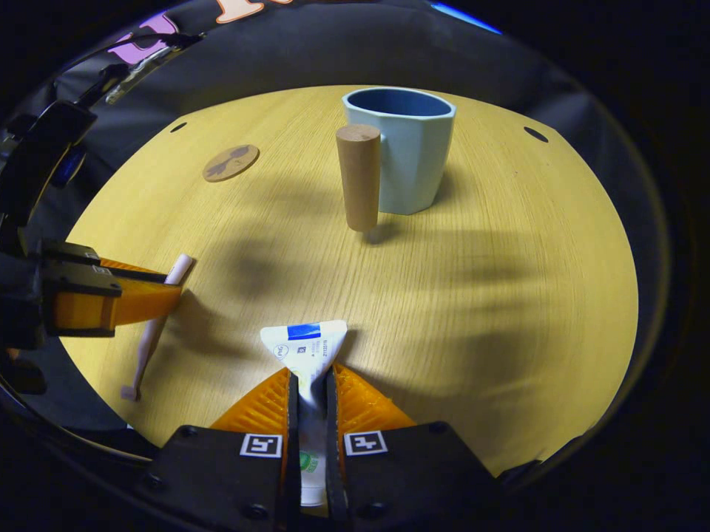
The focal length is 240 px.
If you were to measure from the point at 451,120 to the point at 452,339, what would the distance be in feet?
0.533

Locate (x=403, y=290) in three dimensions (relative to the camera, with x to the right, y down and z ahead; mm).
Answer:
(35, 19, 166)

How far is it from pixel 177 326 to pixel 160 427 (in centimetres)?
12.6

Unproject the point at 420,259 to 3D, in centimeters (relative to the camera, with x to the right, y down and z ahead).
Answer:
(5.0, -0.6, 17.6)

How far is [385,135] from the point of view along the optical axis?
4.79 inches

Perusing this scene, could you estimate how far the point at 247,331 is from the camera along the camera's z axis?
15.7 centimetres

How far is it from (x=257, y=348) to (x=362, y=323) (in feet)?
0.259

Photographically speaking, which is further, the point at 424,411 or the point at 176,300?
the point at 176,300

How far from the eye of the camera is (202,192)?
236 millimetres

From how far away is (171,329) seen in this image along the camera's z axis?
15.8cm

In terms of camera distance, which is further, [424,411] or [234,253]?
[234,253]

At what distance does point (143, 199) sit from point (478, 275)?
1.519 feet

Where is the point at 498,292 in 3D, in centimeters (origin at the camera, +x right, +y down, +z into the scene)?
(11.3, 2.1, 15.9)

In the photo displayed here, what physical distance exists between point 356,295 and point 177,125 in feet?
2.428

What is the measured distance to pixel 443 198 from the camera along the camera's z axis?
0.202 metres

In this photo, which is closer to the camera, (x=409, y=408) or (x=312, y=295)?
(x=409, y=408)

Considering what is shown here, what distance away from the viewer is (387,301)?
0.535ft

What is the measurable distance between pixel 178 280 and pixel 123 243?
0.574 feet

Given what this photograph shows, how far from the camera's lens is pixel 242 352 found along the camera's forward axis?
0.491ft

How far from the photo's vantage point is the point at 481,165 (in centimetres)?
22.5

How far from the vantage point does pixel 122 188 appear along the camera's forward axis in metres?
0.304
